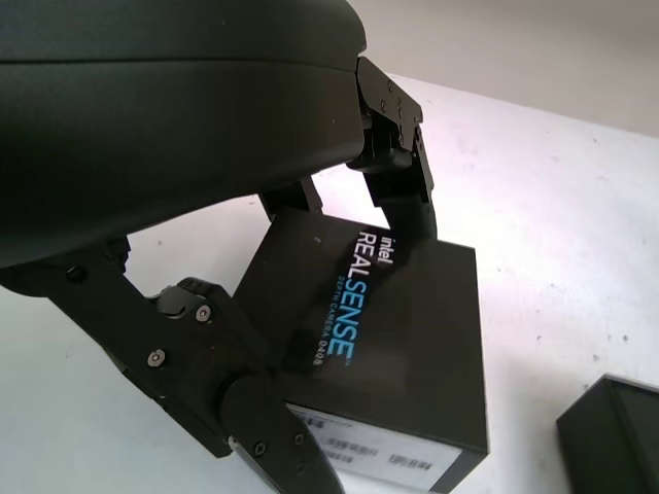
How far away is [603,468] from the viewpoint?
12.1 centimetres

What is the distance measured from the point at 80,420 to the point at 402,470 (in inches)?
3.99

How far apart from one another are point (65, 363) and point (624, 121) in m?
0.522

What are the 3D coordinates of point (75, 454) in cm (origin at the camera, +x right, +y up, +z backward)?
(-7.6, -6.3, -12.0)

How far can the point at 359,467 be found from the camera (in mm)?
120

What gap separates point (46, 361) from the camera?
140 mm

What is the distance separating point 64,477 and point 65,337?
1.98 inches

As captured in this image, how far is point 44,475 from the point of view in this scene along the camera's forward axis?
0.115m

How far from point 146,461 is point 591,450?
139 millimetres

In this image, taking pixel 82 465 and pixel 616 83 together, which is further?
pixel 616 83

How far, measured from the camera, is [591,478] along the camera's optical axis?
125mm

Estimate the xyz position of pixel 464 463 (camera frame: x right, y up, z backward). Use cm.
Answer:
(3.7, -6.0, -10.9)

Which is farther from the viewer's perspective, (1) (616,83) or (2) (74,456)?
(1) (616,83)

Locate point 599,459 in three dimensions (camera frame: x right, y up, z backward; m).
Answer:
(0.083, -0.066, -0.123)

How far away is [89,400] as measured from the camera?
13.2 cm

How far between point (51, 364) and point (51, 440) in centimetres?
2.7

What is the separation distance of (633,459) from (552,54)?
0.407 meters

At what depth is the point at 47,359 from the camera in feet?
0.460

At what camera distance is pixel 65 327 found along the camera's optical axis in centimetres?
15.0

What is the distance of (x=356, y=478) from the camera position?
4.87 inches
